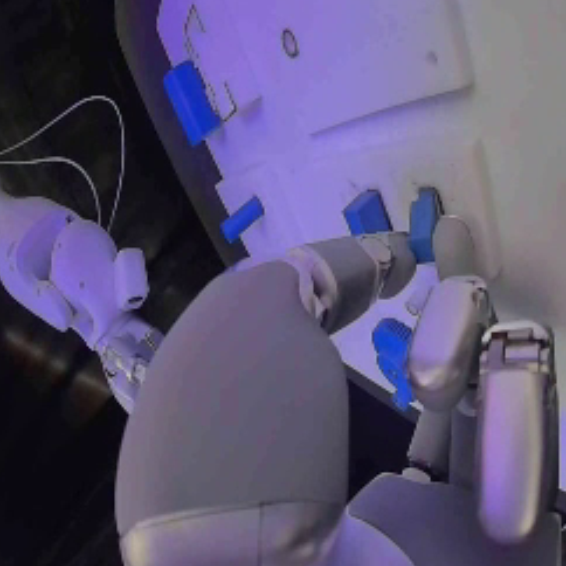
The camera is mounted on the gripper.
Q: From this vantage point, how far off is point 424,204? In cm, please.
A: ~11.9 centimeters
Q: From this vantage point, how far off is point 508,8? In cm, please.
A: ~6.4 centimeters
Q: From this vantage point, how far off is point 216,160? In cm, please.
A: ~34.9 centimeters
Q: From this vantage point, how far off is point 403,307? In cm, please.
A: ~19.9 centimeters
Q: From this vantage point, how far off is point 344,94? In cm, please.
A: ~13.3 centimeters
Q: From this vantage point, how far off is point 366,157? In cm, please.
A: ~14.5 centimeters
Q: What depth would a depth sensor at the camera report for point 373,167? In cm, please.
A: ~14.4 centimeters
Q: What's the straight distance from point 373,167 over to point 216,160? In cm, please.
A: ~24.5 centimeters
